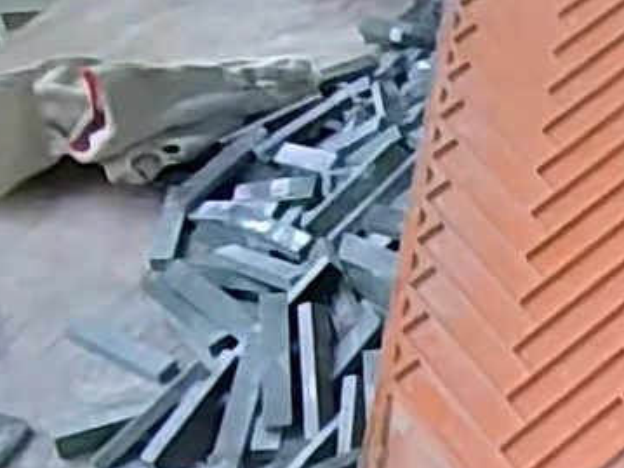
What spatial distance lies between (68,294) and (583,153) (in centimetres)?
28.0

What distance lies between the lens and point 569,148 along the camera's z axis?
0.486 metres

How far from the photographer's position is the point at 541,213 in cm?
47.6

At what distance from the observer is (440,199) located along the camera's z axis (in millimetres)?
491

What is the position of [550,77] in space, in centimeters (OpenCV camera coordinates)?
(10.5, -7.0, 50.2)

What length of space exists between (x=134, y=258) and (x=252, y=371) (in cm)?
13.1

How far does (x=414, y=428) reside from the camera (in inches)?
17.80

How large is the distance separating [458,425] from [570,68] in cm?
16.9

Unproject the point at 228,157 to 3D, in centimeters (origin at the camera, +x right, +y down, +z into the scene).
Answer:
(-4.3, -4.2, 66.4)

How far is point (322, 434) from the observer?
0.514m

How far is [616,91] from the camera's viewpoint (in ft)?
1.611

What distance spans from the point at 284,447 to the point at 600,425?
0.488 feet

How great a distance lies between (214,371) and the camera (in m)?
0.538

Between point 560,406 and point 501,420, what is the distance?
24 mm

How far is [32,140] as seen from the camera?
0.673m

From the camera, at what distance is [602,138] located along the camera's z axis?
48.3 centimetres

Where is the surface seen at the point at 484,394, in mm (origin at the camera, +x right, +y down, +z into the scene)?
(68, 64, 450)

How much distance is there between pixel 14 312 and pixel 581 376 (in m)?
0.299
